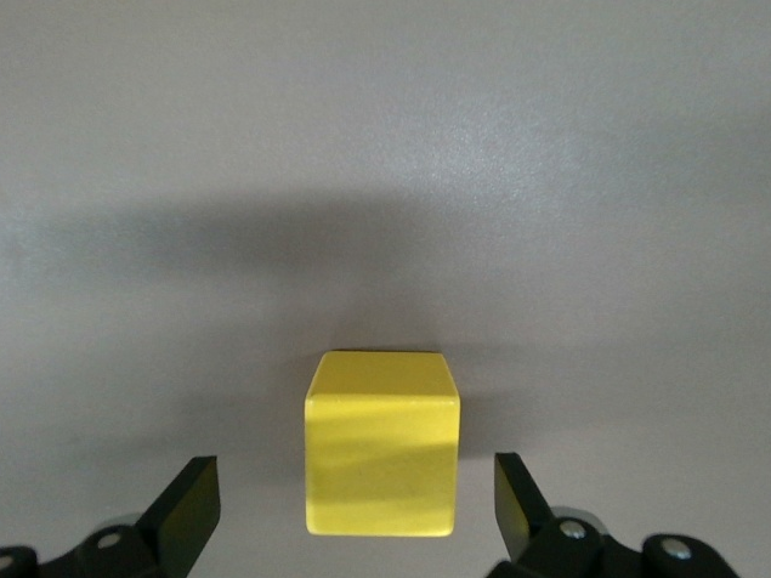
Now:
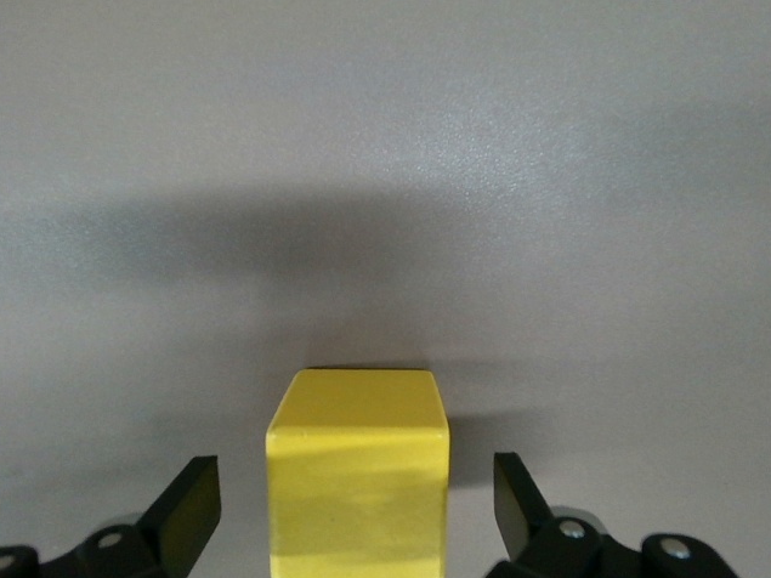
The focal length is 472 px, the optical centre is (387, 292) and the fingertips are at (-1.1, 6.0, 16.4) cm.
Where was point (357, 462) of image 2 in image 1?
[381, 424]
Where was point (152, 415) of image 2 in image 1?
[194, 392]
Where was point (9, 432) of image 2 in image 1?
[67, 406]
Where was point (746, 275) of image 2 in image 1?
[720, 271]
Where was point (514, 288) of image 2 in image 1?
[515, 281]
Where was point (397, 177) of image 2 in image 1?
[414, 183]
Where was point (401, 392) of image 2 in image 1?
[417, 370]
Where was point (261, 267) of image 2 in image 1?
[293, 262]
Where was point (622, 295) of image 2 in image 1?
[611, 288]
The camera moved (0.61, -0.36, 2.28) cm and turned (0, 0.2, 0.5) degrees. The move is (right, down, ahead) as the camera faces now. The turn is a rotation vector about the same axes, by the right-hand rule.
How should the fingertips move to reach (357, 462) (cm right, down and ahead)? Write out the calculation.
In image 1: (381, 424)
Lens distortion: small
Corrected for the turn = (381, 424) rotated by (0, -0.2, -0.5) degrees = (381, 424)
Parallax in y = 424 - 462 = -38 px
Pixels from centre = 424 - 292 = 132 px
Depth = (focal length * move down - pixels from centre * move ahead) / parallax = (472 * (-0.36) - 132 * 2.28) / (-38) = (-169.92 - 300.96) / (-38) = -470.88 / (-38) = 12.4 cm
Right of the camera = (x - centre x) * depth / focal length = (357 - 387) * 12.4 / 472 = -0.8 cm
Down from the camera = (y - centre y) * depth / focal length = (462 - 292) * 12.4 / 472 = 4.5 cm
From the fingertips = (right, down, depth) - fingertips = (-0.8, 4.5, 12.4) - (-1.1, 6.0, 16.4) = (0.3, -1.5, -4.0) cm
Between the fingers? no
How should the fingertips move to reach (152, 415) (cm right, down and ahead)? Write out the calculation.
In image 1: (194, 392)
Lens distortion: small
Corrected for the turn = (194, 392) rotated by (0, -0.2, -0.5) degrees = (193, 394)
Parallax in x = 193 - 152 = 41 px
Pixels from centre = 193 - 387 = -194 px
Depth = (focal length * move right - pixels from centre * move ahead) / parallax = (472 * 0.61 - (-194) * 2.28) / 41 = (287.92 - (-442.32)) / 41 = 730.24 / 41 = 17.8 cm
Right of the camera: about -9.0 cm
Down from the camera: about 4.7 cm
From the fingertips = (right, down, depth) - fingertips = (-9.0, 4.7, 17.8) - (-1.1, 6.0, 16.4) = (-7.9, -1.3, 1.4) cm
Between the fingers? no
